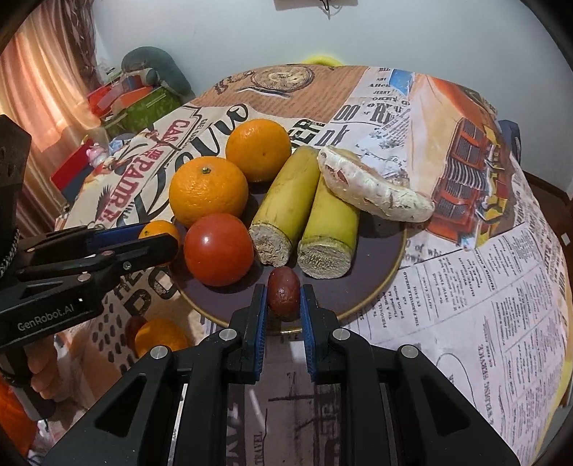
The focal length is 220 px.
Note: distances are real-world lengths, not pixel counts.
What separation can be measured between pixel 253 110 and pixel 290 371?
1.203 ft

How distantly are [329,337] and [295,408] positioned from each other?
0.069 m

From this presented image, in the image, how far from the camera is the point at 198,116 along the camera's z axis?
14.68 inches

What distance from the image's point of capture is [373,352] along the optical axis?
0.223ft

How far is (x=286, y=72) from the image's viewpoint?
16.07 inches

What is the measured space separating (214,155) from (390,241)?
25.2 centimetres

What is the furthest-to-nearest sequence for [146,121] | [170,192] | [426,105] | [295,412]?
1. [146,121]
2. [426,105]
3. [170,192]
4. [295,412]

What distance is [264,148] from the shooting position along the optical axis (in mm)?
189

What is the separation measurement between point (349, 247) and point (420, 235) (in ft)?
0.236

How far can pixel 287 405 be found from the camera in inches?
4.02

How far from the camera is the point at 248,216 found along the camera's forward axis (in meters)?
0.194

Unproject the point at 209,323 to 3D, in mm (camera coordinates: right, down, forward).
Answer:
(-54, 64, 143)

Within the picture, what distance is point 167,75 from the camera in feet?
3.374

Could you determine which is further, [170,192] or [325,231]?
[170,192]

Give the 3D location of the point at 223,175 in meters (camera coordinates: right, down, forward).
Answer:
(-0.048, -0.044, 0.161)

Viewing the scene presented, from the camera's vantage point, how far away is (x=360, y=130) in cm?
25.9

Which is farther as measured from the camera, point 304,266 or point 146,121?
point 146,121

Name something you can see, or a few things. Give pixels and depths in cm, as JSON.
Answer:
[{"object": "dark red date", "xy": [283, 293], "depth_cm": 11.2}, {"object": "dark plate", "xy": [374, 283], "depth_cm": 12.7}]
